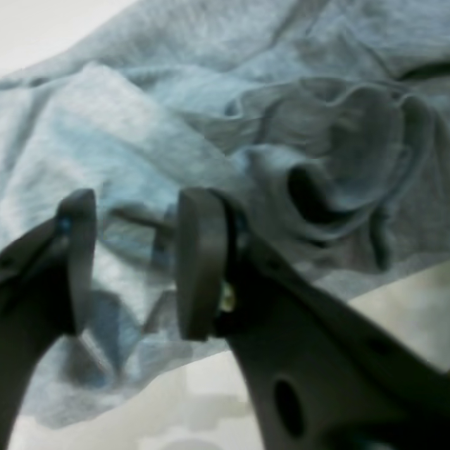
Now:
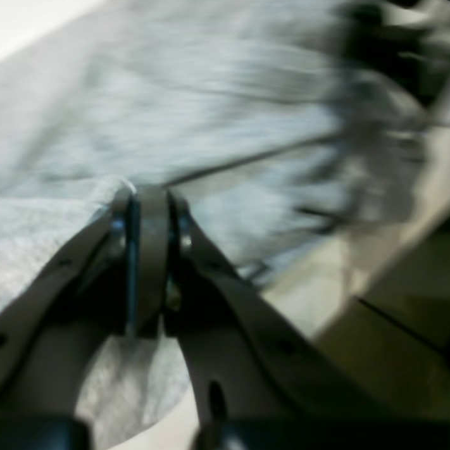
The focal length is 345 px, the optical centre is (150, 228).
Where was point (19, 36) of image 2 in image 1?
out of view
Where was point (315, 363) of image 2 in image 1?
on the gripper
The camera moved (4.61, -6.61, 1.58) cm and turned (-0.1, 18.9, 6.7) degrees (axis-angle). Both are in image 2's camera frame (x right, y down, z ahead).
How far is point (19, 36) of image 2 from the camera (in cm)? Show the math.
In image 1: out of view, so can't triangulate
Depth ≈ 16.3 cm
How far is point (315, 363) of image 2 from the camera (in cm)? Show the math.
In image 1: it moves with the camera, so can't triangulate
Depth ≈ 6.0 cm
